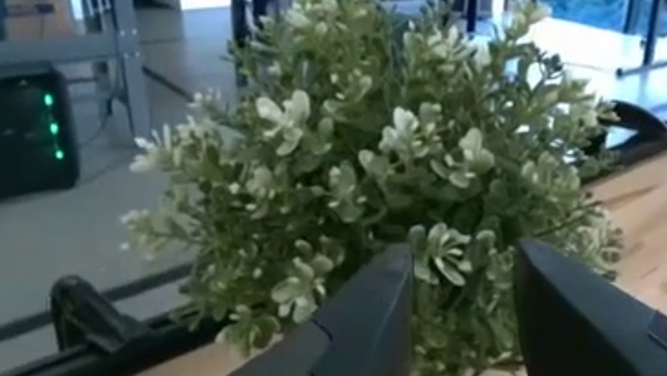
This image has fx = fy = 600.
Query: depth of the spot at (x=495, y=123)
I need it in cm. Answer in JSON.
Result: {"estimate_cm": 18.4}
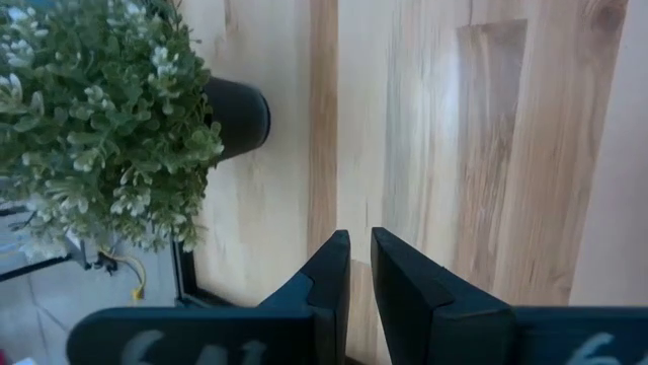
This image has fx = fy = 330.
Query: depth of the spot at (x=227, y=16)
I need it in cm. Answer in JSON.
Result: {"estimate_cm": 32.1}
